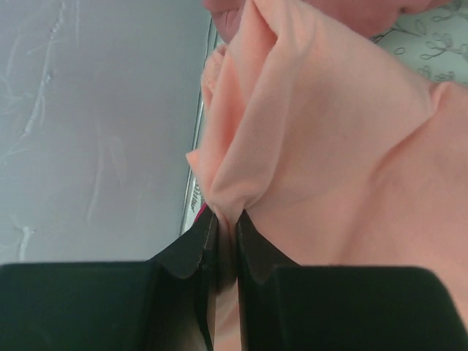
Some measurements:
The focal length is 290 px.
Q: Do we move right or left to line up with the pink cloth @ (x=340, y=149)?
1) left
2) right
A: 2) right
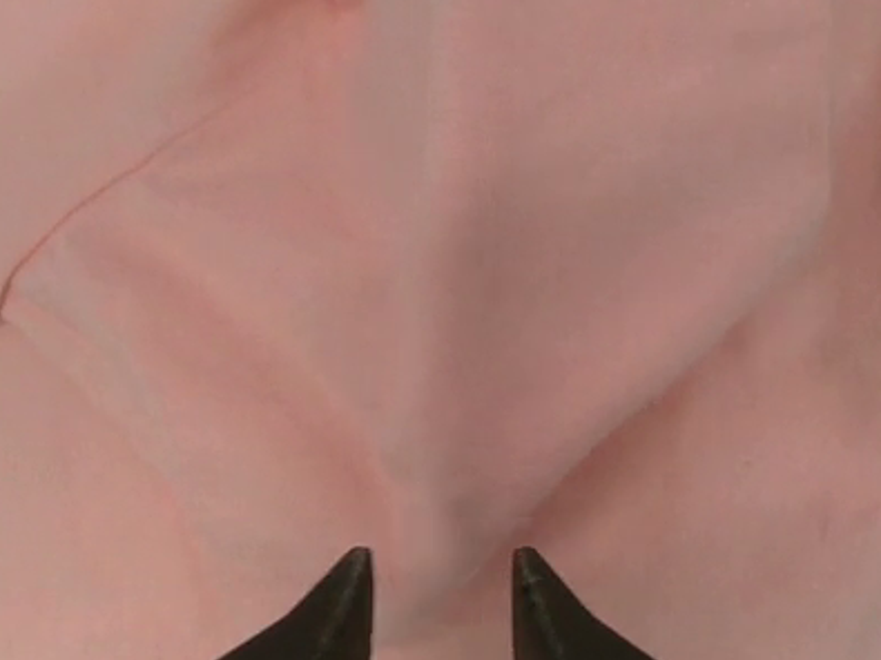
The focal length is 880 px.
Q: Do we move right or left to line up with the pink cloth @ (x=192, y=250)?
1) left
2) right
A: 1) left
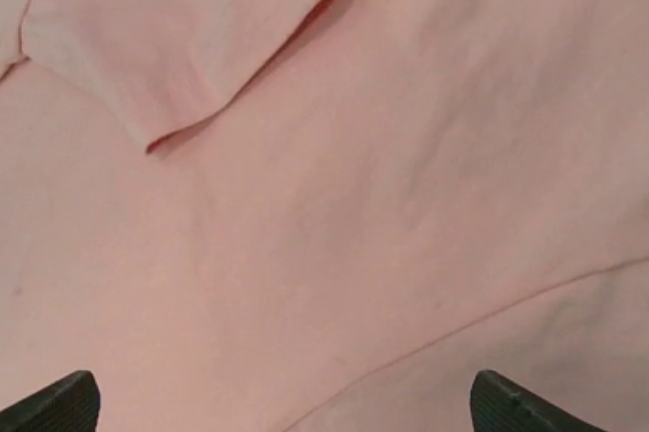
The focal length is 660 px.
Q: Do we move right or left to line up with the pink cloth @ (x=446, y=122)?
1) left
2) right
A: 2) right
